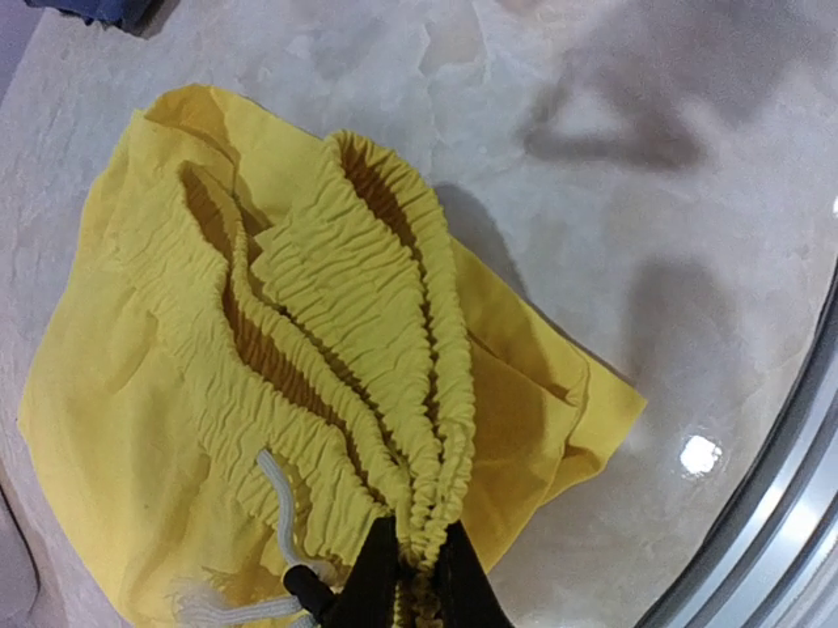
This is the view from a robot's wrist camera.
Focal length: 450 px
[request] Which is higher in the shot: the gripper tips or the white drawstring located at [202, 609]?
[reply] the gripper tips
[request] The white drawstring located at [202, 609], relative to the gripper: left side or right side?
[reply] left
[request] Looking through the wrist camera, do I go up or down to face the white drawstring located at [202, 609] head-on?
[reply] down
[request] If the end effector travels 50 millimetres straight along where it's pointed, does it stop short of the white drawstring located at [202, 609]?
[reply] no
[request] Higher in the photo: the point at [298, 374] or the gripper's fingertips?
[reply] the point at [298, 374]
